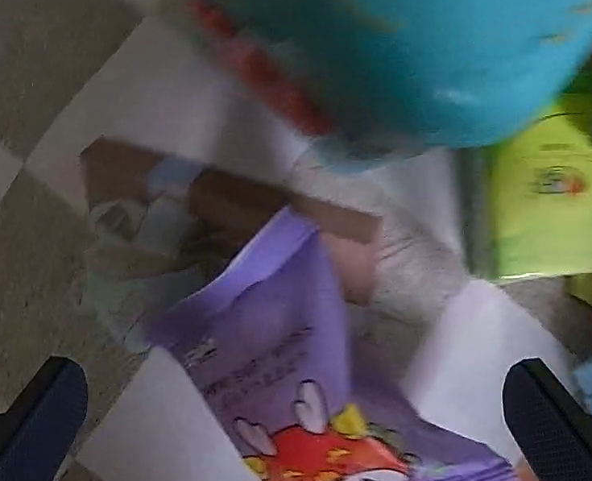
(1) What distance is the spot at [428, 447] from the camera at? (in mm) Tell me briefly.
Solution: The depth is 109 millimeters.
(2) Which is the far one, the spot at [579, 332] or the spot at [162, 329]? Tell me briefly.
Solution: The spot at [579, 332], it's more distant.
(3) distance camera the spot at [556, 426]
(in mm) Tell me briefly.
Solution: It's roughly 81 millimeters from the lens.
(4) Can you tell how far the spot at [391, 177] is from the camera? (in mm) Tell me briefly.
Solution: I'd say 151 millimeters.
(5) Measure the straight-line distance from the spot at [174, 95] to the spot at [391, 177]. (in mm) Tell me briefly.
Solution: About 72 millimeters, straight-line.
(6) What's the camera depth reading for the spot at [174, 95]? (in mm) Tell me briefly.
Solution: About 143 millimeters from the camera.
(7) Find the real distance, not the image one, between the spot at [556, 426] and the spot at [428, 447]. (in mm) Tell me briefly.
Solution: Best guess: 36 millimeters.
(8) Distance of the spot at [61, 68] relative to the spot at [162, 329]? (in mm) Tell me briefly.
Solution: Looks like 88 millimeters.
